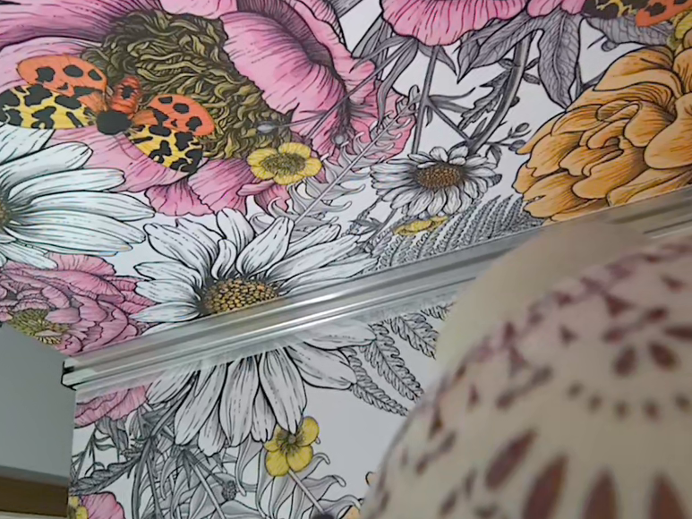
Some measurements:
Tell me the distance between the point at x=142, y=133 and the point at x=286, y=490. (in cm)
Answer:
Around 40.7 centimetres
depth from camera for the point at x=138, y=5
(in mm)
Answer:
Around 369 millimetres
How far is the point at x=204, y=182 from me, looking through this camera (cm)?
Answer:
Around 53.6 centimetres
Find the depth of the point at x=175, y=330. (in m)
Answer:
Around 0.772 metres
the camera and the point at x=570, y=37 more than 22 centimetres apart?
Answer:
Yes
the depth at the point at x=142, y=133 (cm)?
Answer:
Around 46.9 centimetres
